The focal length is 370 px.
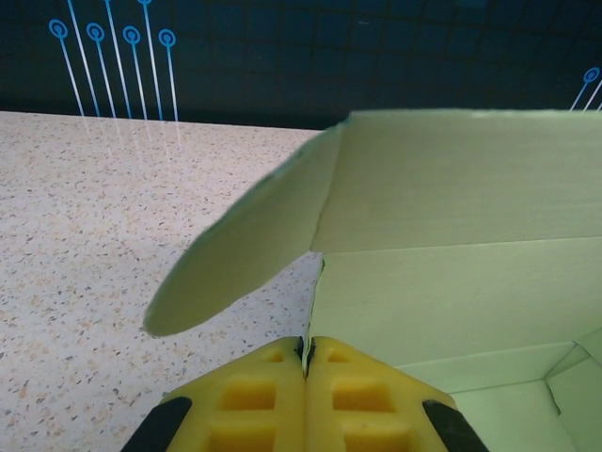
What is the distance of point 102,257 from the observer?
0.261 meters

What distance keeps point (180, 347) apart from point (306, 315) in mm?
80

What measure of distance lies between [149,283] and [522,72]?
474mm

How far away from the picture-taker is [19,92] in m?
0.423

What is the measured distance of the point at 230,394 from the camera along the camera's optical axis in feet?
0.227

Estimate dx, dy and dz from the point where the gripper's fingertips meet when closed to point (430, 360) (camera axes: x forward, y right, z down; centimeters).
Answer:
(6.3, 5.4, 2.3)

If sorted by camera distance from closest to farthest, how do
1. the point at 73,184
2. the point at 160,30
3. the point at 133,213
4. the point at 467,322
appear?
the point at 467,322 → the point at 133,213 → the point at 73,184 → the point at 160,30

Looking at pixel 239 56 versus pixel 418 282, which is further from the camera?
pixel 239 56

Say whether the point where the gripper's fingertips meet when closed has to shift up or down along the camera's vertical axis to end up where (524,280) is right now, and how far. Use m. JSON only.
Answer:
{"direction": "up", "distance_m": 0.018}

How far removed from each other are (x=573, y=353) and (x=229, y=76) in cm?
40.5

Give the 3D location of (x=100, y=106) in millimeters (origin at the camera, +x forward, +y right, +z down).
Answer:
(435, -241, -142)

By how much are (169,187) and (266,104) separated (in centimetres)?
18.1

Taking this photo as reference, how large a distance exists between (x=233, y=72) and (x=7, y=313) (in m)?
0.323

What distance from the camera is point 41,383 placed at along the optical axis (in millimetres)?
191

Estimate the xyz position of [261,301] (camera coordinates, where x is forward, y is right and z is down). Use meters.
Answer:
(0.245, -0.027, 0.051)

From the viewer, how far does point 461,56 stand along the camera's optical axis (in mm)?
424

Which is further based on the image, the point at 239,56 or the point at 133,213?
the point at 239,56

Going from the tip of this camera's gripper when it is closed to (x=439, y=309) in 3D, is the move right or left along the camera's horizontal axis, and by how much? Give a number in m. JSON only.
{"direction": "right", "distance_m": 0.043}

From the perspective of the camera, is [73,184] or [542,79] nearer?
[73,184]

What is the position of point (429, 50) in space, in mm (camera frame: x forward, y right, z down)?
(417, 148, -201)

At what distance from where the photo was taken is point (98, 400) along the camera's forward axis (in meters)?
0.188

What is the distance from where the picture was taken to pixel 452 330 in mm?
134

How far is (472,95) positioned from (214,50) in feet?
1.035

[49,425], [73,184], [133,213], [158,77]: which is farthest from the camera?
[158,77]

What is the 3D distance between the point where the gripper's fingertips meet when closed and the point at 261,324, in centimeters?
14.5

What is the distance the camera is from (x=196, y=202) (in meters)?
0.318

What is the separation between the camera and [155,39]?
1.293 feet
